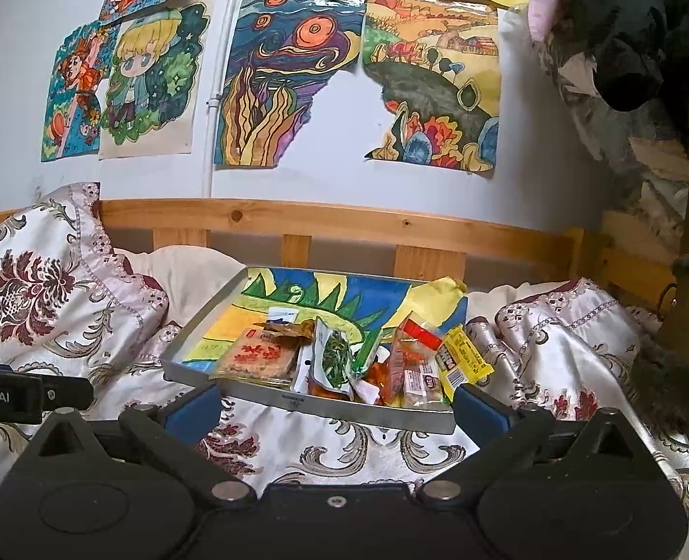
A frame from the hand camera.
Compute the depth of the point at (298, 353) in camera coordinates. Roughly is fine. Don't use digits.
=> thirty-nine centimetres
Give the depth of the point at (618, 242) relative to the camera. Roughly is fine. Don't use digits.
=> forty-nine centimetres
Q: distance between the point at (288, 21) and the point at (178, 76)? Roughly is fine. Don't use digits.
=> twenty-five centimetres
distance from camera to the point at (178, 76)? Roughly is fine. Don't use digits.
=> sixty-one centimetres
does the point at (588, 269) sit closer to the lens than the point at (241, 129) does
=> yes
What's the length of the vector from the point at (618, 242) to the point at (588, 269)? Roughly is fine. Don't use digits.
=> eight centimetres
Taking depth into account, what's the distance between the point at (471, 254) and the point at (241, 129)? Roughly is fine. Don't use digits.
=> forty-eight centimetres
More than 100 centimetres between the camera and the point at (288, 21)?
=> no
